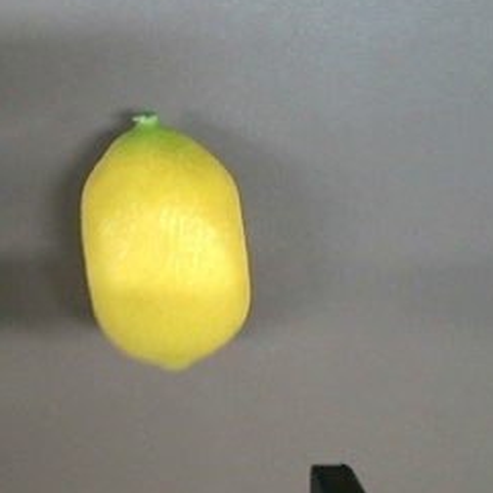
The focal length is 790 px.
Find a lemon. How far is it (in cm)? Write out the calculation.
Position in the image: (166, 244)
Edge pixels: (145, 115), (182, 370)
Span in the image = √((182 - 145)² + (370 - 115)²) = 258 px
Real span ≈ 9.4 cm
Distance from the camera = focal length · real span / span in the image = 790 · 9.4 / 258 = 28.8 cm
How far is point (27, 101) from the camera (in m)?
0.311
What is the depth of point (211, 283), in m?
0.266
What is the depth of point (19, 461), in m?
0.349
